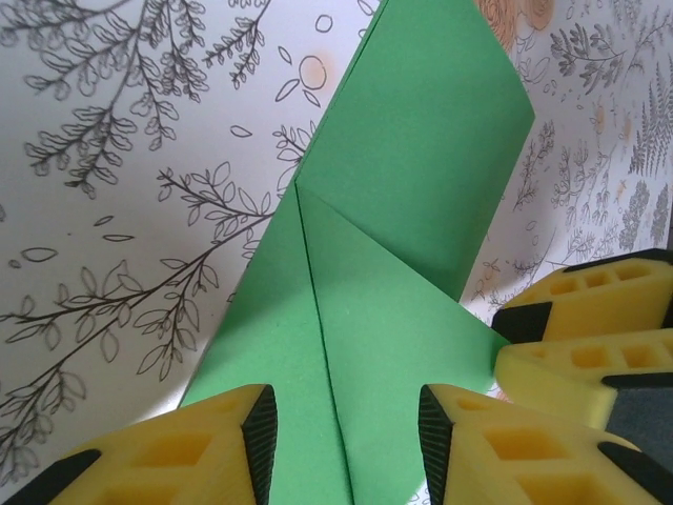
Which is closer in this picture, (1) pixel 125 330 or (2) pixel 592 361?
(1) pixel 125 330

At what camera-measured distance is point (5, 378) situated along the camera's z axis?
78mm

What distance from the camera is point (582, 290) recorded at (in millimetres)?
154

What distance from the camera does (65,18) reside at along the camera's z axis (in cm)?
7.5

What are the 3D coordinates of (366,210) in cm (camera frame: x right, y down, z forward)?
(0.9, -1.4, 13.3)

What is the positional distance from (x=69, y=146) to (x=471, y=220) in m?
0.146

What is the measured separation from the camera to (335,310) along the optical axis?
13.0 centimetres

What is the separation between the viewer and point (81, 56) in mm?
77

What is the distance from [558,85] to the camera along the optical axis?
211 mm

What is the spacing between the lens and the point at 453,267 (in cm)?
17.2

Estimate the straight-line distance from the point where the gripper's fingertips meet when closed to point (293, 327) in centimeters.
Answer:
3.4

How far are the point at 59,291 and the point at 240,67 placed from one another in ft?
0.209

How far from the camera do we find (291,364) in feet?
0.404

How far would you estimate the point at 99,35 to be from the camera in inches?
3.10

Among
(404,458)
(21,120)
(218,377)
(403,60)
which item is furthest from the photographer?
(404,458)

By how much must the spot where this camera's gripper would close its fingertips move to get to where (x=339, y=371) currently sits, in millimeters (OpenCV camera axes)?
(-2, 5, 42)

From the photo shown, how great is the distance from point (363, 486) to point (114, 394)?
10.2 cm

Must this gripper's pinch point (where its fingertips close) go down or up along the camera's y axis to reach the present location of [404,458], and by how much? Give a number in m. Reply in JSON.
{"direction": "down", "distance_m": 0.045}

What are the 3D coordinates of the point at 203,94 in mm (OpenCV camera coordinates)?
(-31, -36, 93)

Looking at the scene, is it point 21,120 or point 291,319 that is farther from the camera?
point 291,319

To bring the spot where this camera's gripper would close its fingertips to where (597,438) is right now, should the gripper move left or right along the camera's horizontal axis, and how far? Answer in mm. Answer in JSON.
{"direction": "right", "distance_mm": 39}

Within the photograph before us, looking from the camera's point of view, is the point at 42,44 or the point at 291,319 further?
the point at 291,319

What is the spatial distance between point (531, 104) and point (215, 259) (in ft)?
0.559

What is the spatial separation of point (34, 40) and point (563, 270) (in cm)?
18.4

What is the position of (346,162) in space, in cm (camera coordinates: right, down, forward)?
(0.2, -2.8, 12.5)

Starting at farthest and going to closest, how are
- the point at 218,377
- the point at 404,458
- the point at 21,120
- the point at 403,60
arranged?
1. the point at 404,458
2. the point at 403,60
3. the point at 218,377
4. the point at 21,120

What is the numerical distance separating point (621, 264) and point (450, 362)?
0.079 meters
